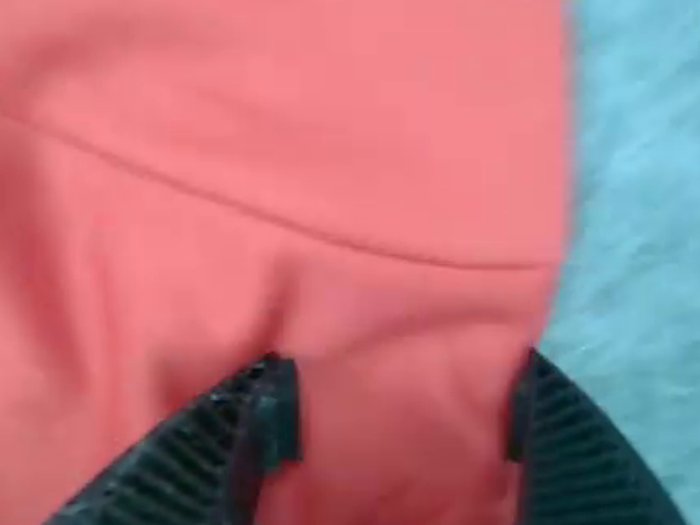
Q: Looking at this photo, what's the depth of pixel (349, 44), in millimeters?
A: 118
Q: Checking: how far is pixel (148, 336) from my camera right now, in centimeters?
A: 12.5
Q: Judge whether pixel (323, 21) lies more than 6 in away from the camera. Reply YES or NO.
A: NO
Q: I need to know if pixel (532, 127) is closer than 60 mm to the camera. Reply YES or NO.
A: NO
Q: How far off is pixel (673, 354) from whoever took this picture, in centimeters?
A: 13.3
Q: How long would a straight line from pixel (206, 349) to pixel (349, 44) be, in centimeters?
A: 5.6
